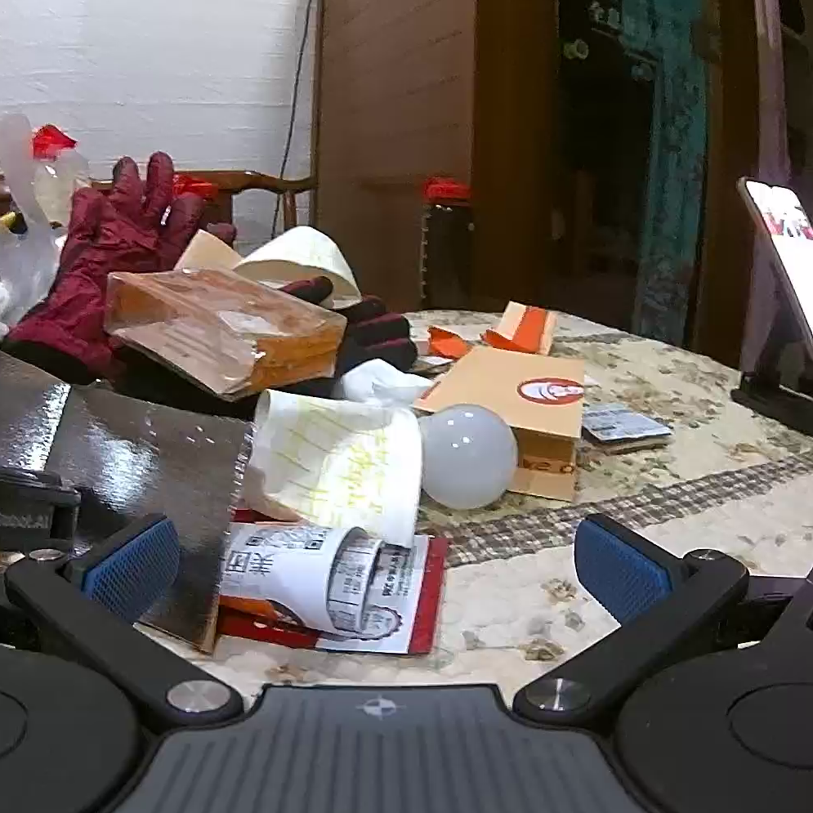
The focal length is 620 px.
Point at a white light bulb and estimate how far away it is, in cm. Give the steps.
Location: (467, 455)
Endpoints: (467, 405), (472, 509)
Apparent span = sqrt((472 - 467)**2 + (509 - 405)**2) = 104 px
Actual span ~ 4.7 cm
Depth = focal length * actual span / apparent span = 620 * 4.7 / 104 = 28.0 cm
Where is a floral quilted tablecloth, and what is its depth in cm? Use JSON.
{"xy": [770, 462], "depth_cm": 31.9}
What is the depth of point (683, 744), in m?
0.045
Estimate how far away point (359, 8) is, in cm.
130.5
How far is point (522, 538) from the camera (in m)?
0.252
